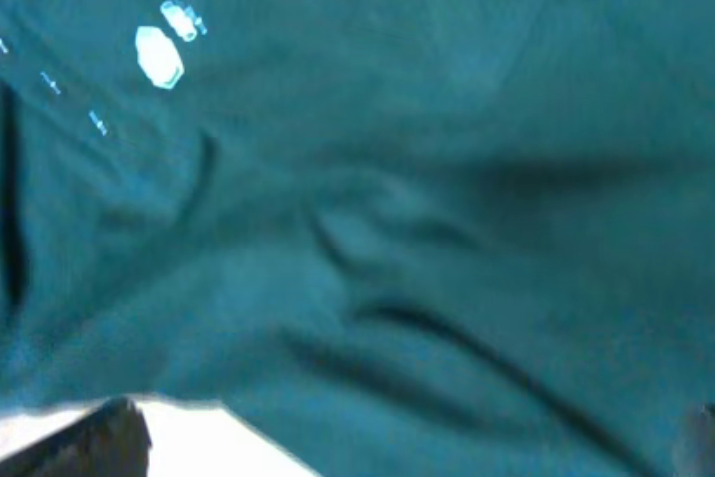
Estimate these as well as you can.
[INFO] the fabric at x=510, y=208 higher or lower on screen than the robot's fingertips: higher
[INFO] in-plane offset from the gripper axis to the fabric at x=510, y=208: 4.8 cm right, then 3.7 cm down
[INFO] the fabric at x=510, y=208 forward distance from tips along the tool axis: 18.7 cm
